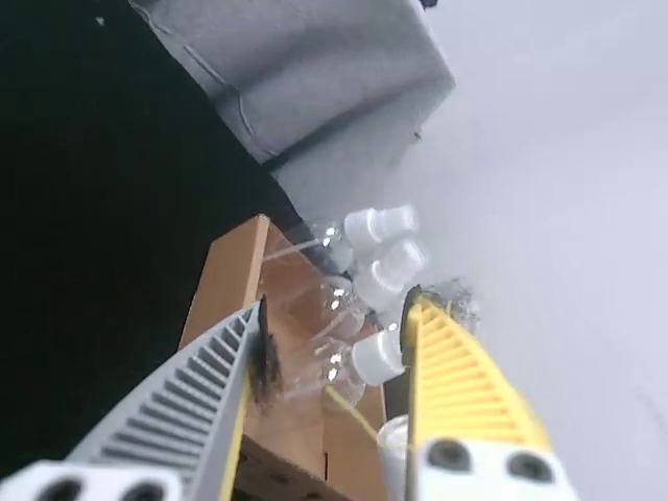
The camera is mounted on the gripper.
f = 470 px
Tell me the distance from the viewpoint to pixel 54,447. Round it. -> The depth is 20 cm.
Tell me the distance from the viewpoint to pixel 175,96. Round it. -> The depth is 43 cm.
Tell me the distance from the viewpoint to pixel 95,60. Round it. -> The depth is 36 cm.
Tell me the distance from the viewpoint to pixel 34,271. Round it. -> The depth is 23 cm.
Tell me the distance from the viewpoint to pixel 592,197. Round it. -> The depth is 92 cm.
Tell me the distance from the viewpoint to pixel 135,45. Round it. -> The depth is 42 cm.
